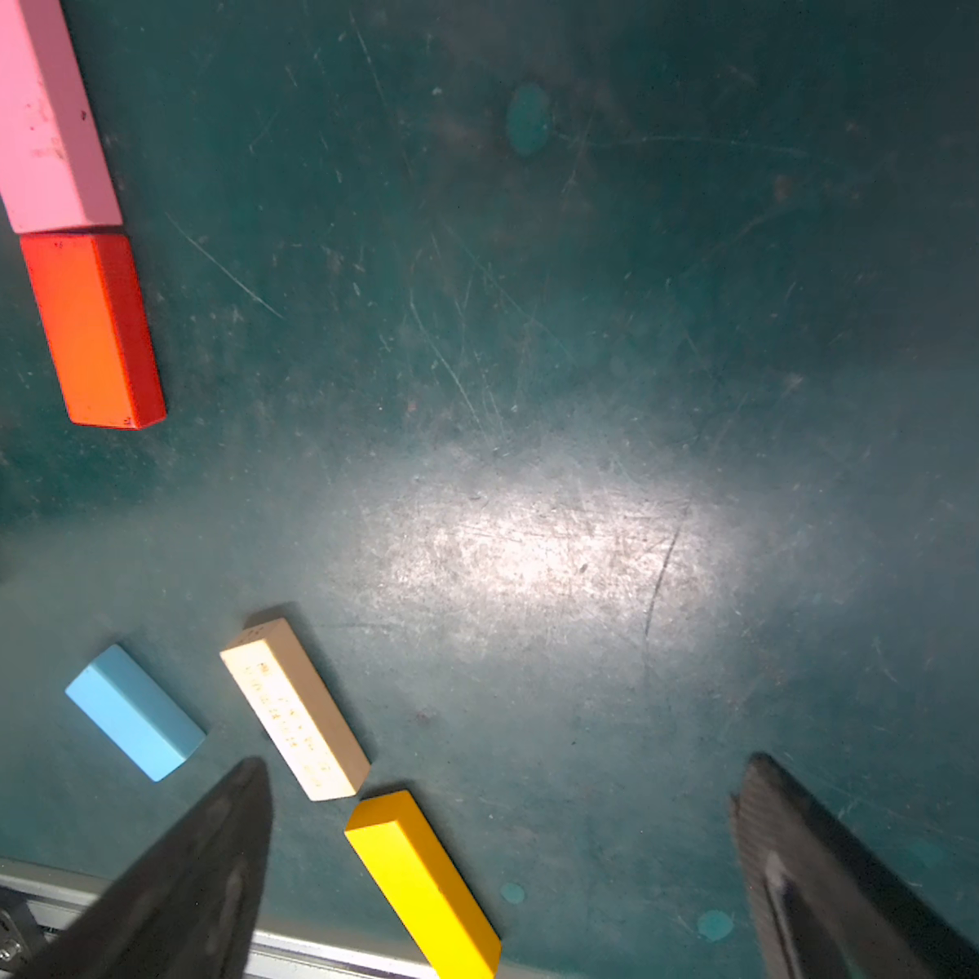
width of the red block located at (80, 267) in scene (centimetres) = 3.4
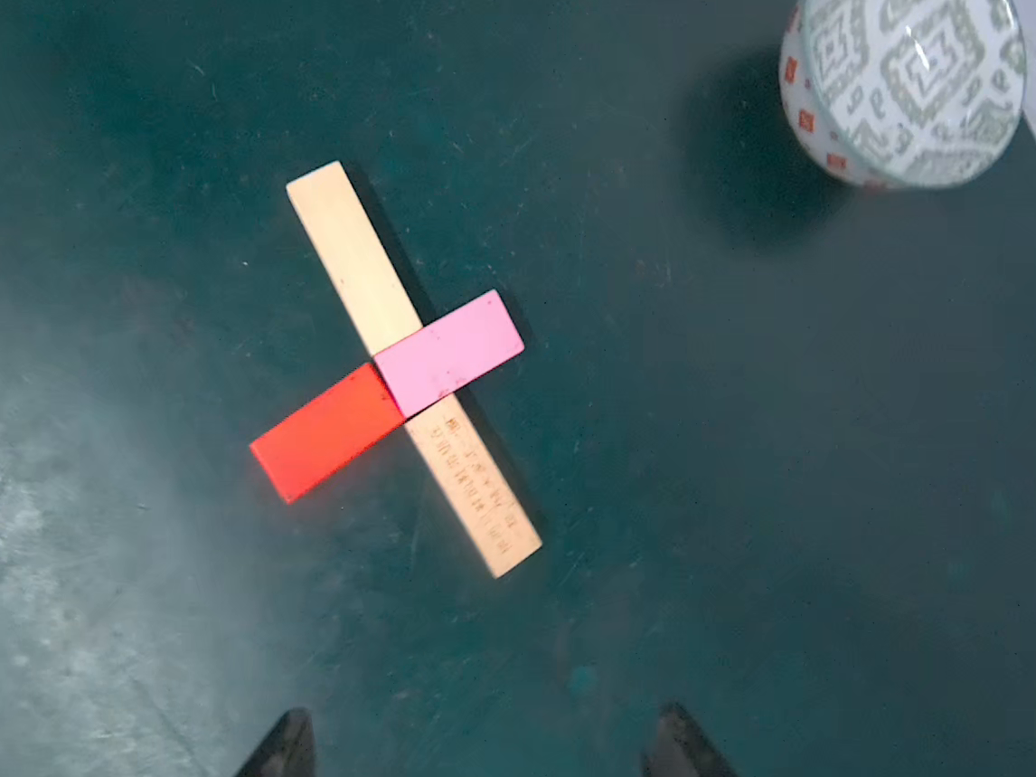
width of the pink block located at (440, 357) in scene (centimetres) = 2.9
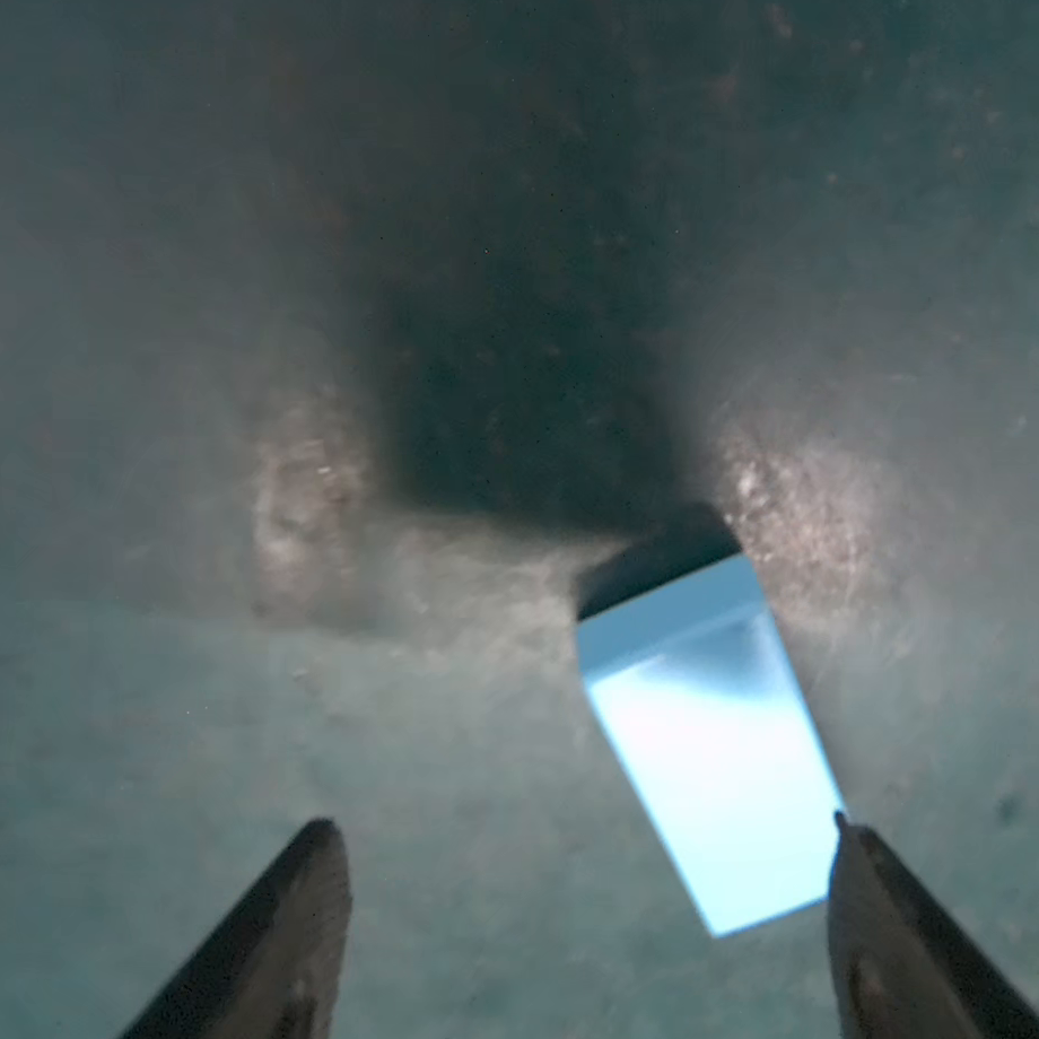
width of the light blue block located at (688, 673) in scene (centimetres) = 2.7
